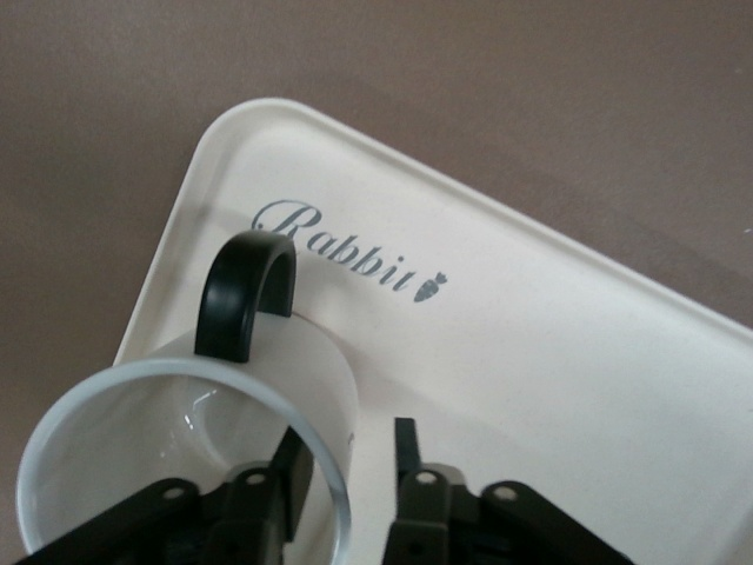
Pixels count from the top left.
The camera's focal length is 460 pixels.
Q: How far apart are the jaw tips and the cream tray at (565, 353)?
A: About 10.5 centimetres
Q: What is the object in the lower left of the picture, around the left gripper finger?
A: It is a white mug with a black handle.
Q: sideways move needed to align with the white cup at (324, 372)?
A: Left 1.0 centimetres
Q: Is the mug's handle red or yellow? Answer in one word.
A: Black
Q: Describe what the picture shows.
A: A black two-fingered gripper reaches toward a white mug with a black handle, which lies on its side on a pale tray with lettering, set on a brown surface.
